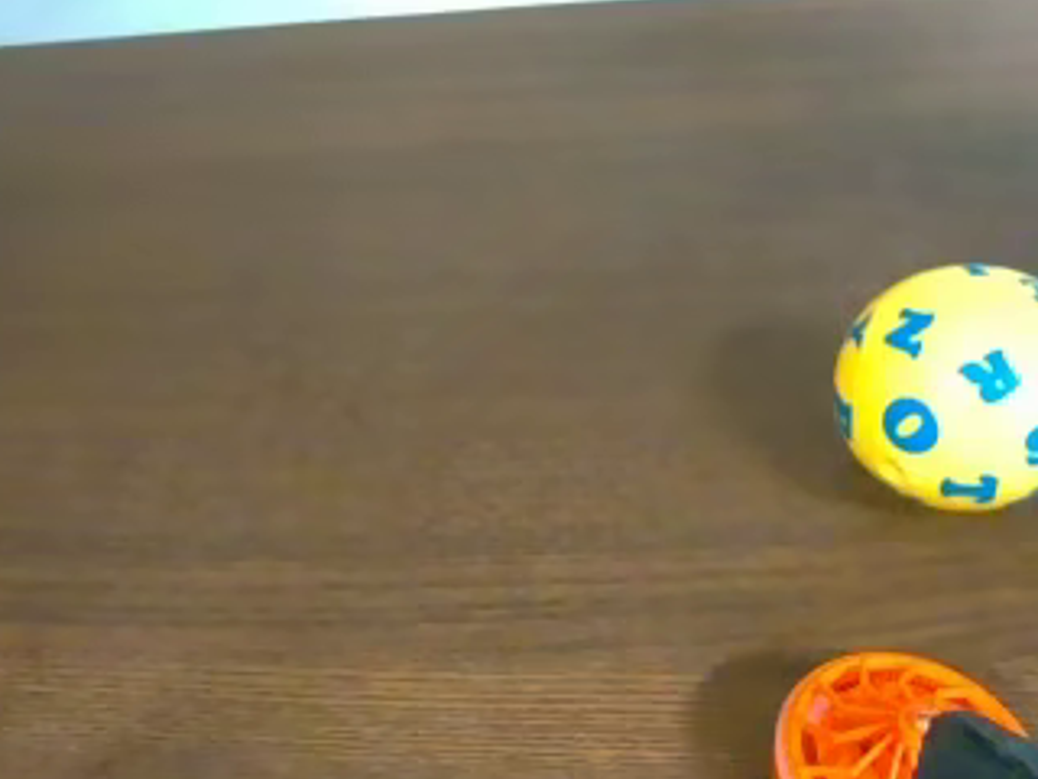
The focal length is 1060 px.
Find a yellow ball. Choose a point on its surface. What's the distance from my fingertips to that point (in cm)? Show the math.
Where the fingertips would meet: at (414, 775), depth ≈ 9.5 cm
Yellow ball: at (971, 361), depth ≈ 25.3 cm
Ahead = object depth - fingertip depth = 25.3 - 9.5 = 15.8 cm
Right of the fingertips ≈ 13.3 cm
Down from the fingertips ≈ -4.4 cm
Total distance = sqrt(ahead^2 + right^2 + down^2) = sqrt(15.8^2 + 13.3^2 + (-4.4)^2) = 21.1 cm
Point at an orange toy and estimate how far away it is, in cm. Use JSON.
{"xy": [867, 696], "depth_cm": 22.7}
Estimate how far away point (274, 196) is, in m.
0.460
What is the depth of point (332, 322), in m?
0.388
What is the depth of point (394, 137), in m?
0.489
